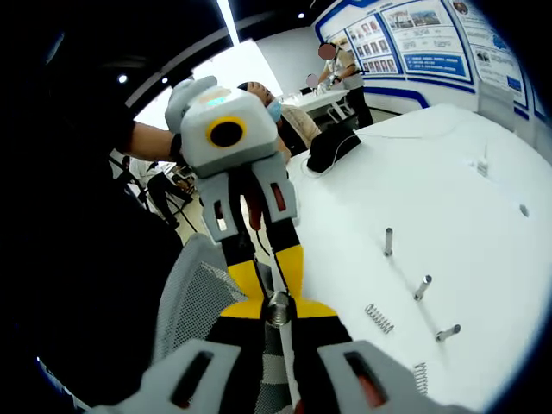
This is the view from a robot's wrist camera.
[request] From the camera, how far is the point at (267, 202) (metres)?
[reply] 0.141
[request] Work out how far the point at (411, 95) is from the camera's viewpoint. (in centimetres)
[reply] 168.8
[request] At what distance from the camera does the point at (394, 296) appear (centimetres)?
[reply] 20.7
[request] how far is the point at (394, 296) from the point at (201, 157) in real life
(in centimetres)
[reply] 29.2
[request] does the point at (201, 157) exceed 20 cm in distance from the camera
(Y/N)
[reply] N
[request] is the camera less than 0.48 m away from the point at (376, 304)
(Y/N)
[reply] Y
